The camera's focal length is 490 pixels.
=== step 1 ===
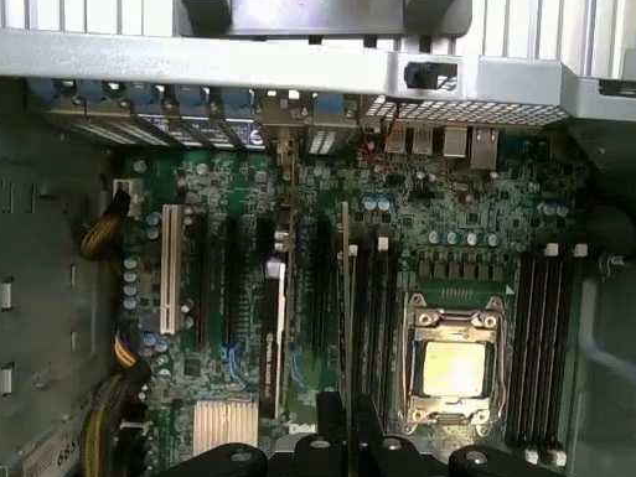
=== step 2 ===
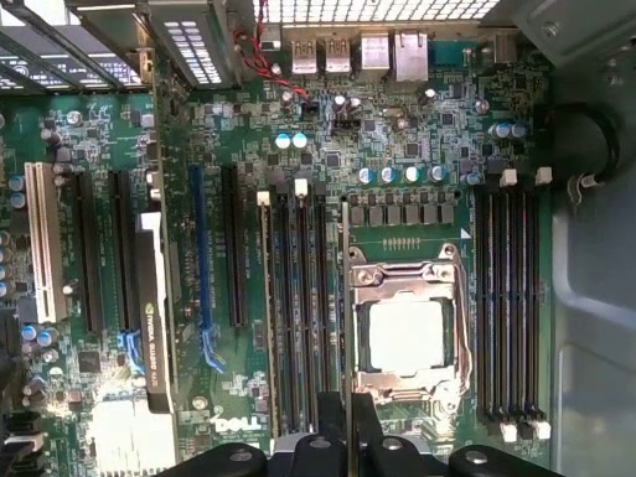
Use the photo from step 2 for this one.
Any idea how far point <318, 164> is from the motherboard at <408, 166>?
About 2.0 inches
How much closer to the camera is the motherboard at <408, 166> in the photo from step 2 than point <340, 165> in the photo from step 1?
2.1 inches
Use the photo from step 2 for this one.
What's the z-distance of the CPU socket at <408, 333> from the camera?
About 11.0 inches
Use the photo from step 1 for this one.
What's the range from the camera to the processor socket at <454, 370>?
About 13.4 inches
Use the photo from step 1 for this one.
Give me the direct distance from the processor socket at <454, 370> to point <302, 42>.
About 10.0 inches
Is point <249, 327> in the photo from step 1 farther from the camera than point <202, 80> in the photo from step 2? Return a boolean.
True
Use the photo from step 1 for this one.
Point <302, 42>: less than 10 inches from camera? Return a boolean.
False
